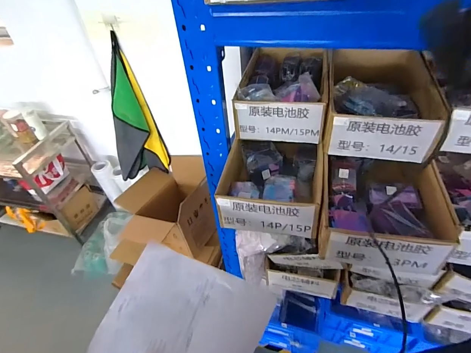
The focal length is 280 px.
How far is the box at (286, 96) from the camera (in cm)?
81.0
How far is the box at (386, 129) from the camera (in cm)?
72.5
